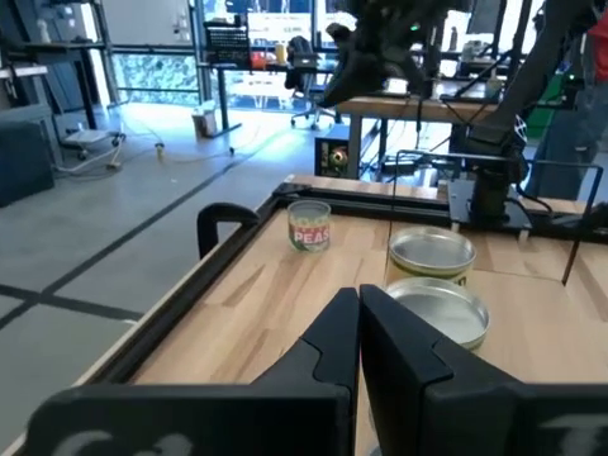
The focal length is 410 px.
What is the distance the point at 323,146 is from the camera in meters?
2.730

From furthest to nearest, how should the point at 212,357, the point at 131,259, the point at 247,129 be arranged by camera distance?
the point at 247,129 → the point at 131,259 → the point at 212,357

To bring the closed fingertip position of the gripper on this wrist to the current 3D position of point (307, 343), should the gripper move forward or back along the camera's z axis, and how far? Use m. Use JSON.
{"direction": "back", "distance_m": 0.037}

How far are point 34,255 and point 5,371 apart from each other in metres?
0.958

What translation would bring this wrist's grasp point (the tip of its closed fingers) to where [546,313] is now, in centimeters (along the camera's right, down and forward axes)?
(23.1, 6.6, 29.3)

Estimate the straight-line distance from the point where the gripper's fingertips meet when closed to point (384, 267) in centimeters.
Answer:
47.2

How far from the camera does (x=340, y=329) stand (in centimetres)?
7.8

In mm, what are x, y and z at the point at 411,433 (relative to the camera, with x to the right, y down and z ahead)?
(17, 33, 65)

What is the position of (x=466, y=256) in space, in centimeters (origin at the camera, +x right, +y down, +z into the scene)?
(12.5, 2.2, 31.0)

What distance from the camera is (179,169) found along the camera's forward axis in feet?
12.020

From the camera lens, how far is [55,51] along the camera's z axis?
355.6 centimetres

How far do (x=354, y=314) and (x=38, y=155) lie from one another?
367.8cm

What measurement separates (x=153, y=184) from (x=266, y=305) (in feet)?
10.073

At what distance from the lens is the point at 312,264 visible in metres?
0.580

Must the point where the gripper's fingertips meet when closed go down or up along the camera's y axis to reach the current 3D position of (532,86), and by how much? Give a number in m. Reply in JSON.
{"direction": "up", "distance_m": 0.232}

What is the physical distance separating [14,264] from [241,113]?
3251 mm

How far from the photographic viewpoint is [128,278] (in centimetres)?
209.1

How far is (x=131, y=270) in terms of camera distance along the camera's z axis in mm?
2167

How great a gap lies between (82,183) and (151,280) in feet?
5.682

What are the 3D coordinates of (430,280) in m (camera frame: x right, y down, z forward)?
(0.086, 0.036, 0.277)

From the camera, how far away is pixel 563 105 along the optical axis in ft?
5.633

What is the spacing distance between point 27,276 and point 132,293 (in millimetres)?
608

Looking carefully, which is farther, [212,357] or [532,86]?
[532,86]

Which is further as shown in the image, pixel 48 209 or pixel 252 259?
pixel 48 209

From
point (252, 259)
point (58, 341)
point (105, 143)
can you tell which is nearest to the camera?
point (252, 259)

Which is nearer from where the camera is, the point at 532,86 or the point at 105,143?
the point at 532,86

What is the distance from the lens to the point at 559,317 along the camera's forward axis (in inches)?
15.59
